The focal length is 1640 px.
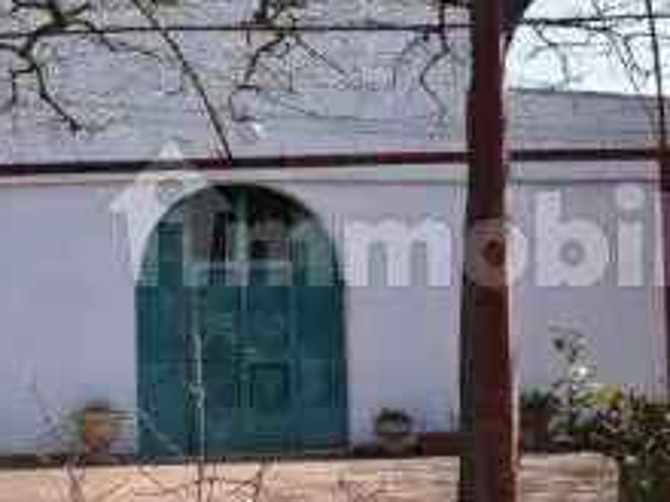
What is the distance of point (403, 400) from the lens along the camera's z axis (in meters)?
18.7

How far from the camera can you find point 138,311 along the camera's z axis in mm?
18774

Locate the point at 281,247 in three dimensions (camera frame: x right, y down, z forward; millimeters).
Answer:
(-606, -37, 19315)

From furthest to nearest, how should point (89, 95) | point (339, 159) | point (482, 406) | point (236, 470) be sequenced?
point (236, 470) → point (89, 95) → point (339, 159) → point (482, 406)

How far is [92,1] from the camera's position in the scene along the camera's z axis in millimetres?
7962

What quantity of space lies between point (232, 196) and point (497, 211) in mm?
15784

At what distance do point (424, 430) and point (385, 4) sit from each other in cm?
924

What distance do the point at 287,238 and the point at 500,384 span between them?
15816mm

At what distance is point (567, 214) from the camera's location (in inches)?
737

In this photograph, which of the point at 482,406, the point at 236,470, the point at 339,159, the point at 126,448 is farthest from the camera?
the point at 126,448

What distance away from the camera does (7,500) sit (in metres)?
12.9

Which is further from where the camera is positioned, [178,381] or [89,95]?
[178,381]

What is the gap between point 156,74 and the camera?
14.1 metres

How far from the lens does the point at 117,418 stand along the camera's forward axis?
17.4m

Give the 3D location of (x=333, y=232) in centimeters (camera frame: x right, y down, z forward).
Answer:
(-1, -21, 1904)

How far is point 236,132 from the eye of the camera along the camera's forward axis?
16.3 m

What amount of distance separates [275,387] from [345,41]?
26.6 feet

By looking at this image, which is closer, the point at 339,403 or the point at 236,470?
the point at 236,470

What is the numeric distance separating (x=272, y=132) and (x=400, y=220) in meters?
1.79

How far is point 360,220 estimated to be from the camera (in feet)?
62.3

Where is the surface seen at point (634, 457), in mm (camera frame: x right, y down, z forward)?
(1362, 948, 7387)

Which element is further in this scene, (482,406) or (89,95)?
(89,95)

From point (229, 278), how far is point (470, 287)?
1561 cm
